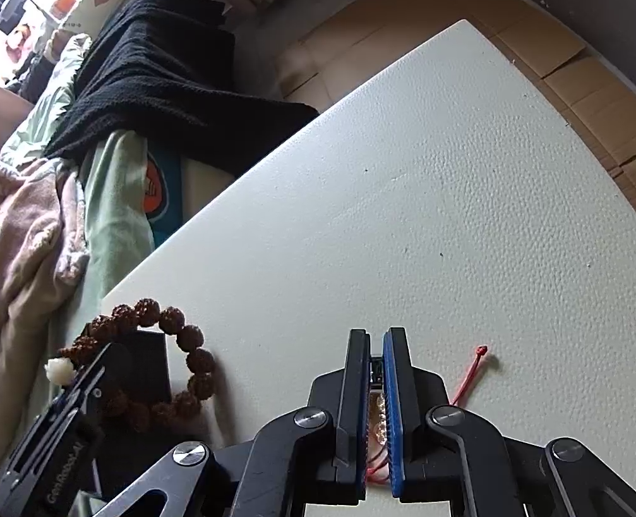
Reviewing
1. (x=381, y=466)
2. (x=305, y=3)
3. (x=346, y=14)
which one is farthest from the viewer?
(x=305, y=3)

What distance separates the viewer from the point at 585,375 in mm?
124

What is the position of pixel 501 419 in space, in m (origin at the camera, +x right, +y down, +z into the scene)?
(0.075, 0.069, 0.141)

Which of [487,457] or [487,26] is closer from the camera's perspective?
[487,457]

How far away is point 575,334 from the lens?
5.16 inches

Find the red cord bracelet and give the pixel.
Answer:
[471, 370]

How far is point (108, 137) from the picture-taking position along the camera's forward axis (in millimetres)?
596

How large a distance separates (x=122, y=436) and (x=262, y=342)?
0.107 m

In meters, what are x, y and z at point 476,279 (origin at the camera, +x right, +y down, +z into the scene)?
(0.071, 0.010, 0.166)

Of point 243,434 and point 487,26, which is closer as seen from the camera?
point 243,434

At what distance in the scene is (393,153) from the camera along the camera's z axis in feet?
0.703

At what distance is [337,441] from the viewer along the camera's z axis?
0.077m

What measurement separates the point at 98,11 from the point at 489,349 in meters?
1.775

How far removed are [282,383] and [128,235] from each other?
0.389m

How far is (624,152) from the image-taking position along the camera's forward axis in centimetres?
48.4

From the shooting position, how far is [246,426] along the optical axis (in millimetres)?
224

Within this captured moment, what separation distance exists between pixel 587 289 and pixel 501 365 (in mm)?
49

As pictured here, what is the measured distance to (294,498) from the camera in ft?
0.198
